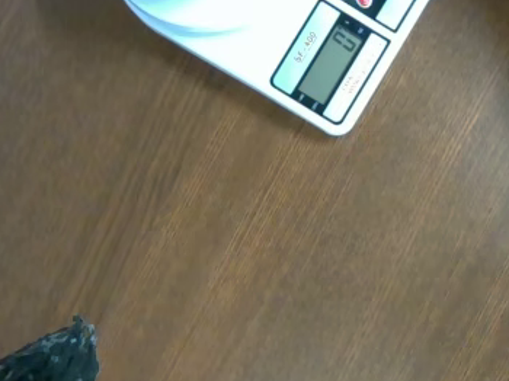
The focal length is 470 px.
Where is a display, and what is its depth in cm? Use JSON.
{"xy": [343, 44], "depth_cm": 31.5}
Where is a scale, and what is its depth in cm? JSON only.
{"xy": [301, 23], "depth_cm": 31.3}
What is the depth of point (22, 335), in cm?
33.2
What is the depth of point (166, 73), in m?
0.339
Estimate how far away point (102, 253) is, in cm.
33.3
